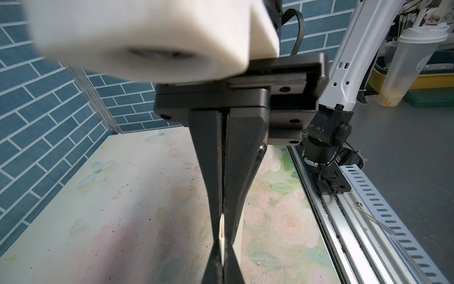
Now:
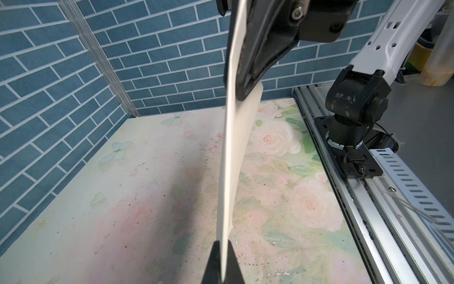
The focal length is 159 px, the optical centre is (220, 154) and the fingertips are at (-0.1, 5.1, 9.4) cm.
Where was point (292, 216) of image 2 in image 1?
[275, 234]
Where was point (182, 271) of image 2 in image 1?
out of view
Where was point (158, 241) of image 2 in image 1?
[144, 269]
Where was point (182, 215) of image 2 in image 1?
[168, 239]
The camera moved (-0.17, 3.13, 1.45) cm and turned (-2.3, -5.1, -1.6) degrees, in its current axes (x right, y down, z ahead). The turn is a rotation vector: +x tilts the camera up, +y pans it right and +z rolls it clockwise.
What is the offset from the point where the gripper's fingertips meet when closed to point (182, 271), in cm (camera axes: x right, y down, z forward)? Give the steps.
Match in image 1: out of view, so can't triangulate
Depth ≈ 26.6 cm
Right of the camera ≈ -6.4 cm
Down from the camera ≈ 18.1 cm
From the fingertips = (right, down, depth) - fingertips = (-6.4, 18.1, 26.6) - (-0.1, 5.1, 9.4) = (-6.3, 13.0, 17.2) cm
Between the fingers? no
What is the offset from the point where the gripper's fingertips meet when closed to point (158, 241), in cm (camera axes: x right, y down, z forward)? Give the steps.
Match in image 1: (144, 269)
Lens distortion: small, but non-square pixels can throw off triangulation
Depth ≈ 30.9 cm
Right of the camera ≈ -12.1 cm
Down from the camera ≈ 15.6 cm
From the fingertips = (right, down, depth) - fingertips = (-12.1, 15.6, 30.9) - (-0.1, 5.1, 9.4) = (-12.0, 10.5, 21.5) cm
Between the fingers? no
